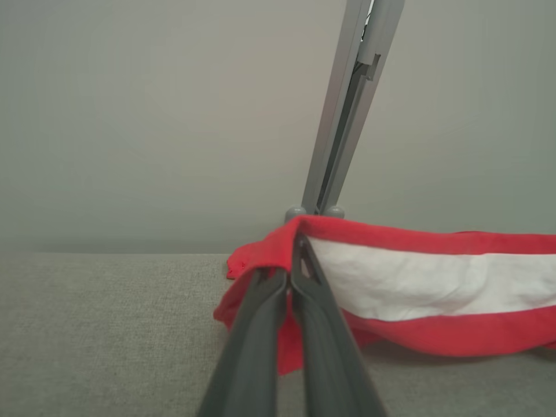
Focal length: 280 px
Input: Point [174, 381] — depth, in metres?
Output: It's 0.156 metres away.
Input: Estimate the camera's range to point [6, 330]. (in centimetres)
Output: The camera is 17.1 centimetres from point [6, 330].
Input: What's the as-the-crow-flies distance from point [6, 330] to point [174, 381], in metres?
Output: Just about 0.113 metres.
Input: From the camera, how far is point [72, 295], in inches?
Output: Depth: 8.0 inches.
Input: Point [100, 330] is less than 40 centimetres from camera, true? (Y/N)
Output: Y
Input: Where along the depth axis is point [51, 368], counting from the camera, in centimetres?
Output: About 15.4 centimetres from the camera.
